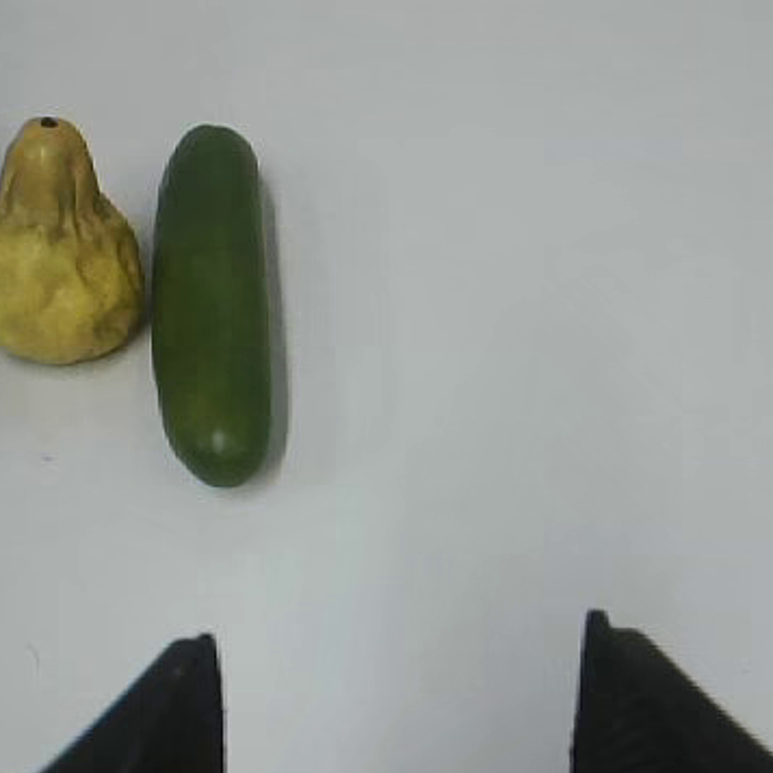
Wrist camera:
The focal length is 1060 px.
(1) Am I, at my fingertips, closer than 50 centimeters to the cucumber seen at column 211, row 308?
Solution: Yes.
(2) Forward distance along the gripper's pointing direction, fingertips to the pear seen at column 46, row 260 (cm)?
Solution: 28.3
(3) Which way is the pear seen at column 46, row 260 from the gripper, left or right?
Solution: left
